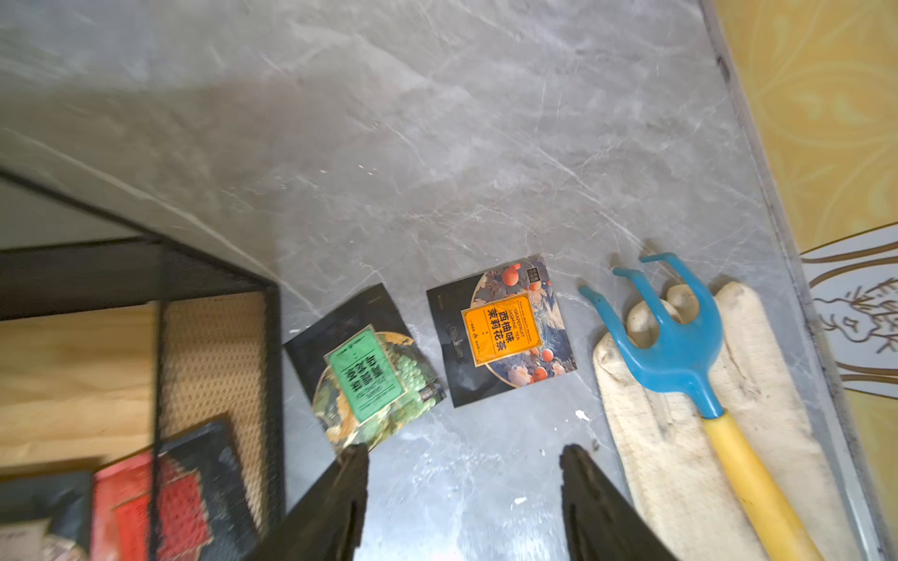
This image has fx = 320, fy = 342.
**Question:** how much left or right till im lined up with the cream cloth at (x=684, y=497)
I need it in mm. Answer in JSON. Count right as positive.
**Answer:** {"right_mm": 152}

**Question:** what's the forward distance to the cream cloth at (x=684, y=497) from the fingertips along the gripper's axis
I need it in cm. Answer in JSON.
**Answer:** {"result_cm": 7}

